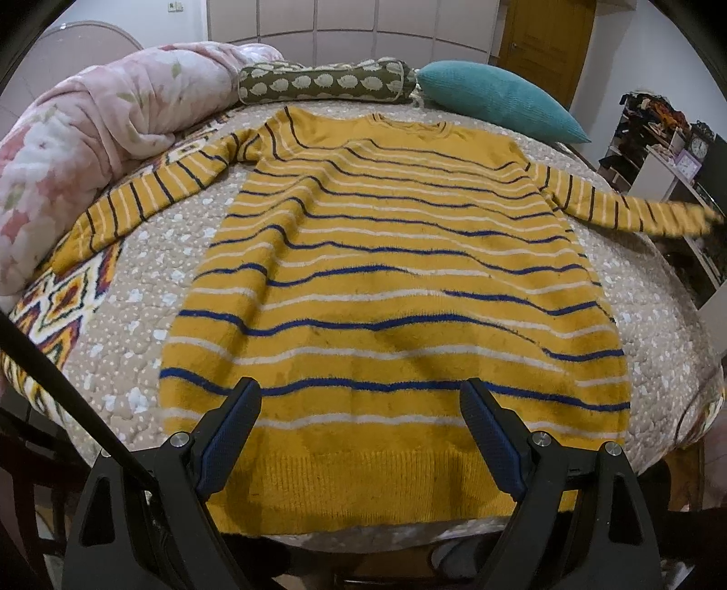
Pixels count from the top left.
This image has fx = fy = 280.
**Question:** Distance of the bedspread at [136, 290] from camera < 0.4 m? True or false?
**Answer:** True

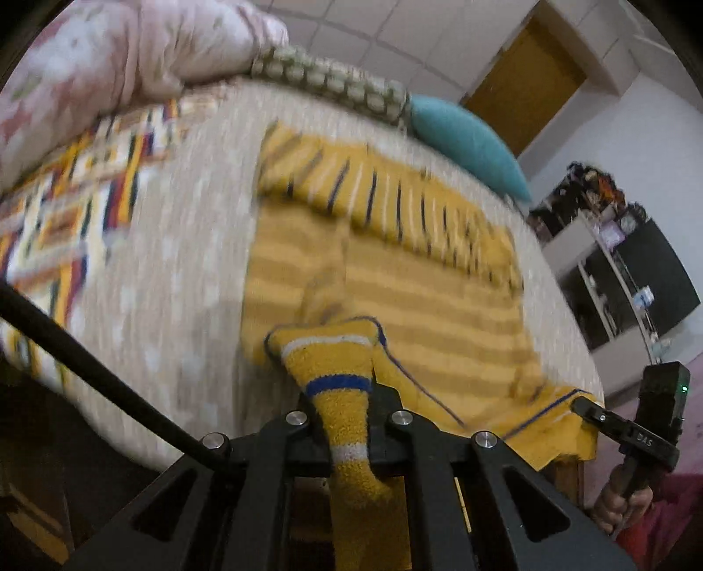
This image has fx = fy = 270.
**Question:** Distance of the teal cushion at [465, 140] from camera < 1.1 m? True or false?
**Answer:** True

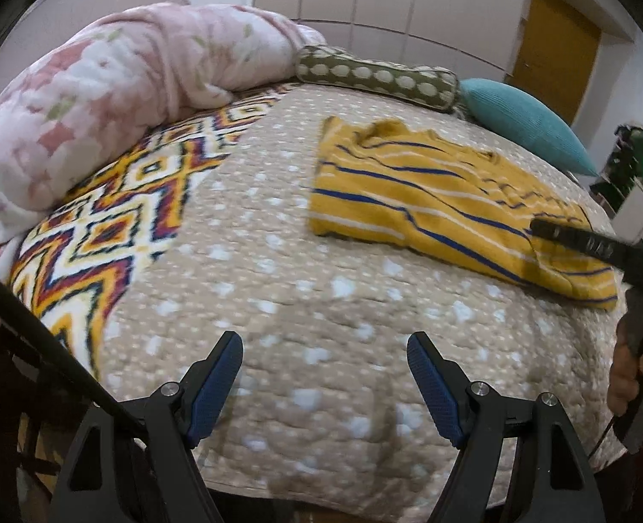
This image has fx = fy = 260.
**Question:** Distance of the zigzag blanket at [115, 227] from camera < 0.51 m? True or false?
**Answer:** True

